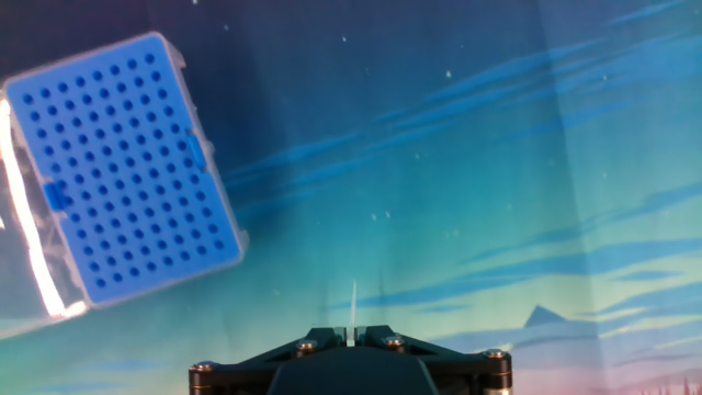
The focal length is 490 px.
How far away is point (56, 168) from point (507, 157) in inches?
9.67

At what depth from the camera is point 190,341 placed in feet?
0.972

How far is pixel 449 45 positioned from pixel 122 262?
21.6 cm

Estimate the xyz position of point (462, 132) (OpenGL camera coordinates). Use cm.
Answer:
(6.4, 4.3, -29.4)

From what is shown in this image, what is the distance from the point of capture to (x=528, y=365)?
1.022 feet

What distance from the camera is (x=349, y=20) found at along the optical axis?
284 mm

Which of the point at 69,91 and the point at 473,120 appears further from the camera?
the point at 473,120

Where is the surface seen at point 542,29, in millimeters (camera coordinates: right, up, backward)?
(109, 102, -291)

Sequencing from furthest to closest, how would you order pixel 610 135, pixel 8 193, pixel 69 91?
pixel 610 135
pixel 8 193
pixel 69 91

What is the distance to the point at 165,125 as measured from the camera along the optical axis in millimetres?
248

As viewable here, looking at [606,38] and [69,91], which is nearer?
[69,91]

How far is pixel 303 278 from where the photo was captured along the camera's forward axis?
297 mm

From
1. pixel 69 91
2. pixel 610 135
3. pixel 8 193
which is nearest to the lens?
pixel 69 91

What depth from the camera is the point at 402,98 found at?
0.951ft

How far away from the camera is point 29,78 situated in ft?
0.798

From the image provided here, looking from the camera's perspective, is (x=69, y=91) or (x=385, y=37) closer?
(x=69, y=91)

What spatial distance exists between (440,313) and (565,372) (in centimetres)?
9.0

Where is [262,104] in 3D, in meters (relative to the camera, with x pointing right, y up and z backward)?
(-0.053, 0.057, -0.285)

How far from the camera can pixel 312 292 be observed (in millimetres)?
298

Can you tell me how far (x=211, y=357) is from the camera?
0.298 meters

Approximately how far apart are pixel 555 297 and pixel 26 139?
30.7 cm

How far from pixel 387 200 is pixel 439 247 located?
0.141 ft

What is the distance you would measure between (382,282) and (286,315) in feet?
0.200
